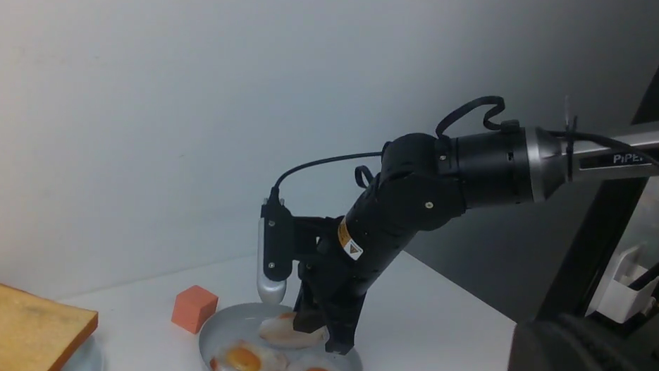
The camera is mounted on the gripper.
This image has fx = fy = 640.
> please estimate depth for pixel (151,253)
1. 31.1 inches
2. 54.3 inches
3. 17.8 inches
1
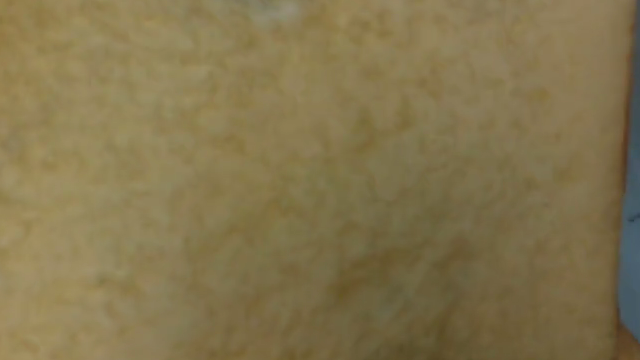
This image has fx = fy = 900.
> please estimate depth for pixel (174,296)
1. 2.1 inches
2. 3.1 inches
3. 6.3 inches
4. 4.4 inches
4
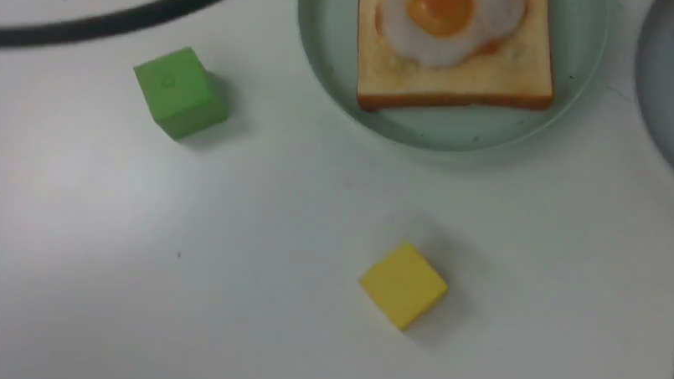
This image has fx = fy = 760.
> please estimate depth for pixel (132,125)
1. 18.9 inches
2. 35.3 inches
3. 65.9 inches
1
